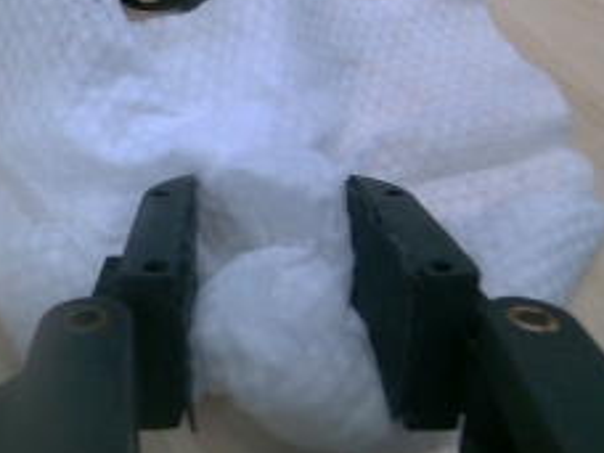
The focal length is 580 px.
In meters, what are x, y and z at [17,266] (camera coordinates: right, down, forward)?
(-0.045, 0.006, 0.087)

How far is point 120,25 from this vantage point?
0.356 feet

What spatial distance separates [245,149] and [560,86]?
0.08m

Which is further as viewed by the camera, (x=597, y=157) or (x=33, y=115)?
(x=597, y=157)

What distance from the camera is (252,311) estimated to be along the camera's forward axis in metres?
0.08

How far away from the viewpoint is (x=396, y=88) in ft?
0.40

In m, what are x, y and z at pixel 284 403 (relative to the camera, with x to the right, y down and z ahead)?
(-0.003, 0.023, 0.078)

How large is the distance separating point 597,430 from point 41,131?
0.09 meters

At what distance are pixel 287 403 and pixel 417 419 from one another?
0.02 metres

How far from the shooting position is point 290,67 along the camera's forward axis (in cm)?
11.1

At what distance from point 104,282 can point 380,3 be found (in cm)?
10.0

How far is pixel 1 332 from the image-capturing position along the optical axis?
0.308ft

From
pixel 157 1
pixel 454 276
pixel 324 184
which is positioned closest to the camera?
pixel 454 276

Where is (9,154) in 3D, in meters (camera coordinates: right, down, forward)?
(-0.053, -0.013, 0.097)

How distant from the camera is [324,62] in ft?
0.40

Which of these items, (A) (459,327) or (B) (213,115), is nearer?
(A) (459,327)

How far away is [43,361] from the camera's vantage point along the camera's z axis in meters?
0.06

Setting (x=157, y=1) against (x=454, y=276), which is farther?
(x=157, y=1)

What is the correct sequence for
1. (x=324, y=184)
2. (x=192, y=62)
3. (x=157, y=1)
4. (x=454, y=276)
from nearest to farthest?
1. (x=454, y=276)
2. (x=324, y=184)
3. (x=192, y=62)
4. (x=157, y=1)

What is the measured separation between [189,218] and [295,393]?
0.03 meters

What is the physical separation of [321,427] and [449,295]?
0.98 inches

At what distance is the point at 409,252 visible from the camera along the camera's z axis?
0.07m

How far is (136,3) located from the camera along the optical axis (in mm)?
145
